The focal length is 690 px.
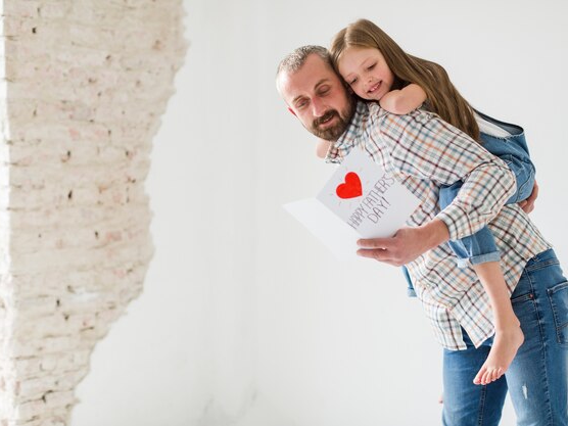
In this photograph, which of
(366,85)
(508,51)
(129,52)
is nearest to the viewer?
(366,85)

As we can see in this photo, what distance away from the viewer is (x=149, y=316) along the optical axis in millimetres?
2941

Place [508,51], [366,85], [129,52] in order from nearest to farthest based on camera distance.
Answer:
1. [366,85]
2. [508,51]
3. [129,52]

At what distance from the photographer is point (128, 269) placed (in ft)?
9.29

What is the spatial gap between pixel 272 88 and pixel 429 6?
35.2 inches

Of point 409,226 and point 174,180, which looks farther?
point 174,180

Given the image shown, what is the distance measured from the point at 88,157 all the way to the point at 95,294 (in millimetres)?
539

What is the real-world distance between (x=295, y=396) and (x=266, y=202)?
0.90 m

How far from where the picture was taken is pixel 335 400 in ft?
9.75

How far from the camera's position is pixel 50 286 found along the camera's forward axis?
257 cm

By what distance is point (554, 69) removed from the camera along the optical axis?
217 cm

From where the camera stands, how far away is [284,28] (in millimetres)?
3016

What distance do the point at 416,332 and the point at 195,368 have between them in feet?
3.57

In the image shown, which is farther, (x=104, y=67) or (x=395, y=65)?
(x=104, y=67)

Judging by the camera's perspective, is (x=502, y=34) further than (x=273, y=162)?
No

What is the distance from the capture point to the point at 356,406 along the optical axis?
289 cm

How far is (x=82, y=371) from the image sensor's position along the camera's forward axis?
2711 mm

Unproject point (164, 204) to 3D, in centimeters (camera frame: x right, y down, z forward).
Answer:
(-51, -4, 297)

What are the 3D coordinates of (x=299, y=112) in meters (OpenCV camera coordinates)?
(0.04, -0.23, 1.59)

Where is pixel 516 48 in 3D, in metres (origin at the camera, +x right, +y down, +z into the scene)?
(0.76, -0.54, 2.25)

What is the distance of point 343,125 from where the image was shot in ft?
5.13

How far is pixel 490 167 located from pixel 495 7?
1124 millimetres

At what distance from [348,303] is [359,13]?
1.17 m
